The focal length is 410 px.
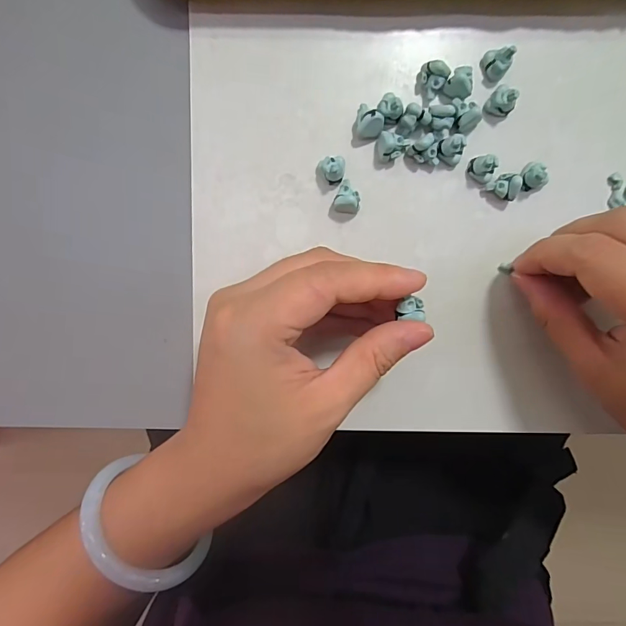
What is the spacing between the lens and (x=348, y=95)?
18.7 centimetres

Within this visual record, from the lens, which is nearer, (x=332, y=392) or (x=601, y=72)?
(x=332, y=392)

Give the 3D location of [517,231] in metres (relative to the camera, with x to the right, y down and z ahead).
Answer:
(0.097, -0.039, 0.195)

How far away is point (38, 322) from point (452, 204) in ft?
1.471

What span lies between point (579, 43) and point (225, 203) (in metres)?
0.177

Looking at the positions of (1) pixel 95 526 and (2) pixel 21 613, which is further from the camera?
(2) pixel 21 613

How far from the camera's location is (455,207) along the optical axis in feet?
0.638

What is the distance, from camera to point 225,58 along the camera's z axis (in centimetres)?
18.4

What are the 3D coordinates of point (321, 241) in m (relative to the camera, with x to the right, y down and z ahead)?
(0.004, -0.034, 0.195)

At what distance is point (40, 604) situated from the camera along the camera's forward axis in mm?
209

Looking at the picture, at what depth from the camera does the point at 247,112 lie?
0.614ft

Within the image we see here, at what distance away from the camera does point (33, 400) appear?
1.473 feet

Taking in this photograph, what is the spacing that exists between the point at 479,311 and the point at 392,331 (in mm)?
71

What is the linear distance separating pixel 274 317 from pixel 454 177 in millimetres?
118

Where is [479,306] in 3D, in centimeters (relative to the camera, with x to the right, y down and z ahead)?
(8.1, -0.3, 19.9)

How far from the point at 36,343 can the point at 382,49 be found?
1.472ft

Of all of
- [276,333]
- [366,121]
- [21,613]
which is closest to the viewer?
[276,333]

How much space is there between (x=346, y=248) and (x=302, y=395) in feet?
0.263

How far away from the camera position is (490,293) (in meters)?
0.199

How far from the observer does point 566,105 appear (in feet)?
0.630

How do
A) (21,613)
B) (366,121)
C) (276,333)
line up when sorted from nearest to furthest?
(276,333) < (366,121) < (21,613)

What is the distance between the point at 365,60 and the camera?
0.609 feet

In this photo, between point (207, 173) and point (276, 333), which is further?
point (207, 173)
